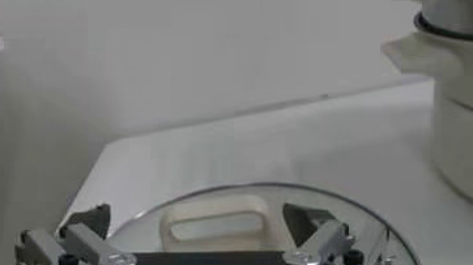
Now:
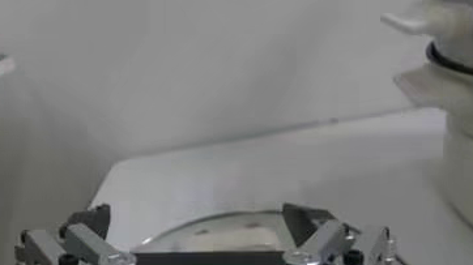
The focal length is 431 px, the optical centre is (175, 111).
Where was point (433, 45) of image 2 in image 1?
[420, 13]
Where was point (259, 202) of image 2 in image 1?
[249, 176]
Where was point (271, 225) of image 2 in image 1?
[260, 195]
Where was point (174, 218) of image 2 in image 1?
[166, 193]
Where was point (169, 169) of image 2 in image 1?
[161, 147]
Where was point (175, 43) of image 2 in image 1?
[166, 22]
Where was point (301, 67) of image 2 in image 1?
[292, 43]
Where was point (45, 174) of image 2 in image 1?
[38, 156]
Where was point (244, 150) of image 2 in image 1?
[237, 128]
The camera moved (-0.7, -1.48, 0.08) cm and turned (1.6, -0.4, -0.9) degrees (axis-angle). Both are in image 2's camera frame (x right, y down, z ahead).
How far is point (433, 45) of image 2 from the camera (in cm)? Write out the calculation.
In image 1: (420, 13)
Lens distortion: small
Without the rotation = (420, 13) rotated by (-1.6, 0.4, 0.9) degrees = (424, 29)
Shift in y = 29 - 45 = -16 px
Pixels from centre = 29 - 111 = -82 px
Depth = (focal length · move down - pixels from centre · move ahead) / shift = (431 · (-1.48) - (-82) · 0.08) / (-16) = (-637.88 - (-6.56)) / (-16) = -631.32 / (-16) = 39.5 cm
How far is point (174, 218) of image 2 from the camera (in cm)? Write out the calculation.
In image 1: (166, 193)
Lens distortion: small
Without the rotation = (166, 193) rotated by (-1.6, 0.4, 0.9) degrees = (168, 205)
Shift in y = 205 - 218 = -13 px
Pixels from centre = 205 - 111 = 94 px
Depth = (focal length · move down - pixels from centre · move ahead) / shift = (431 · (-1.48) - 94 · 0.08) / (-13) = (-637.88 - 7.52) / (-13) = -645.4 / (-13) = 49.6 cm
